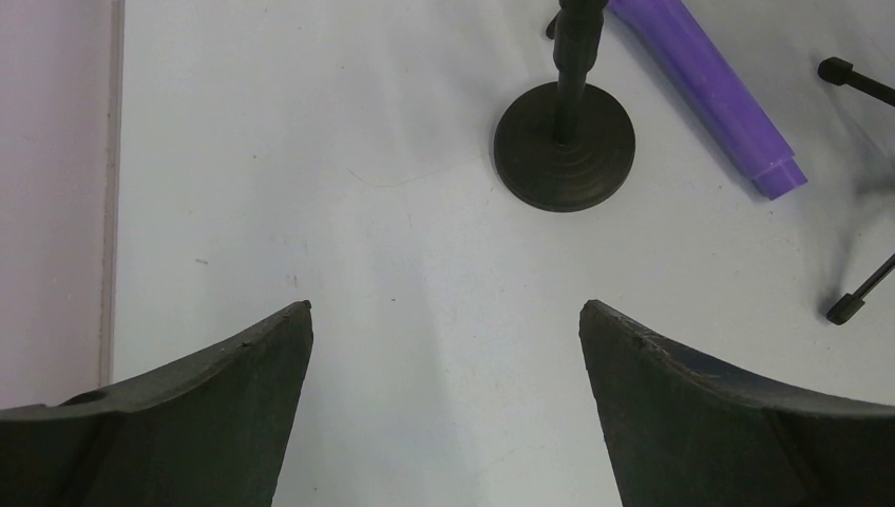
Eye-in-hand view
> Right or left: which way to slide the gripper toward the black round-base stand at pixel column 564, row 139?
right
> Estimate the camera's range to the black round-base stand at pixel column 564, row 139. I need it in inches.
13.4
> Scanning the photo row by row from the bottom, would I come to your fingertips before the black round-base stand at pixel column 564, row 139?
yes
